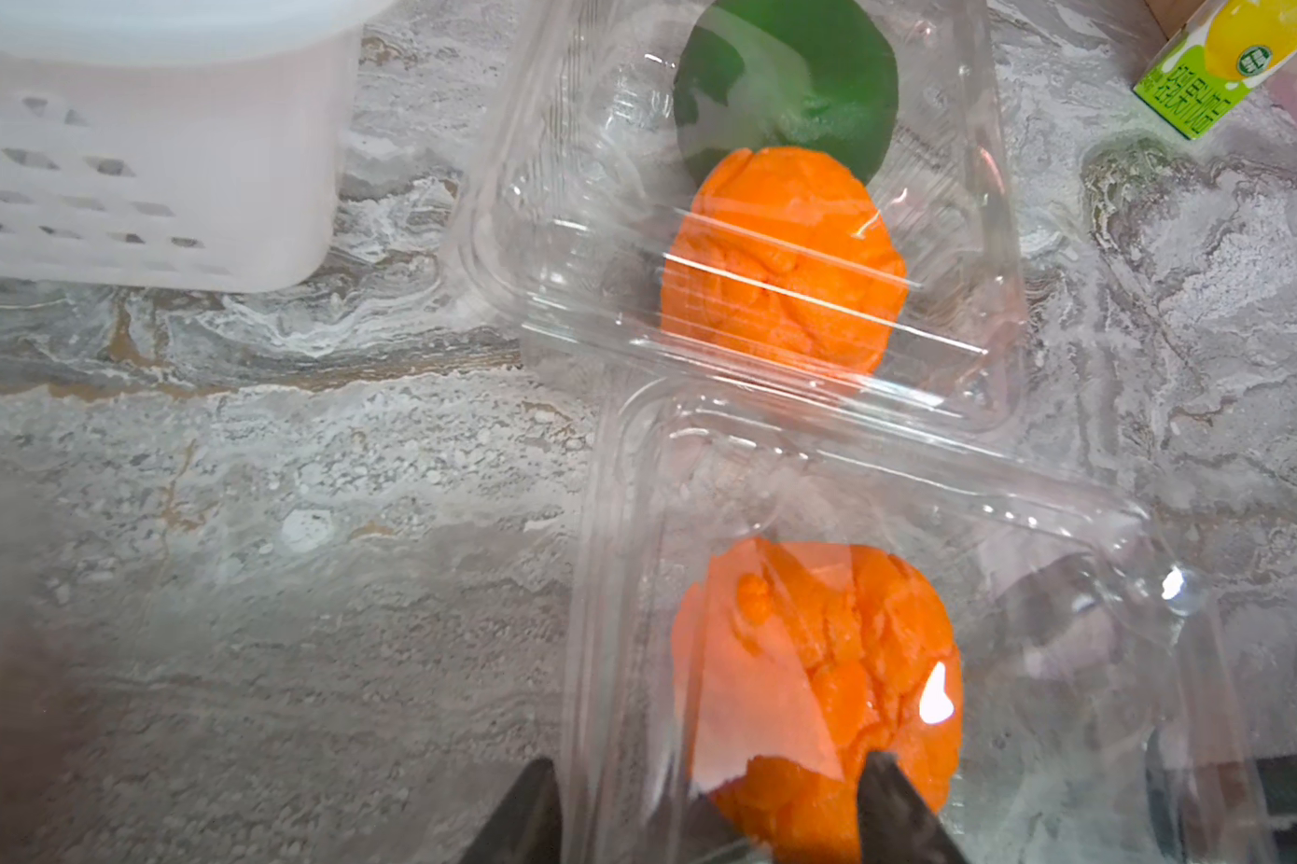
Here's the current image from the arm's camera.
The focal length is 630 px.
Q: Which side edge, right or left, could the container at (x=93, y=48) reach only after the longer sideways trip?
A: right
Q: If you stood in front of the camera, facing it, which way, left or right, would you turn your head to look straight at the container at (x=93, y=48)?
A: right
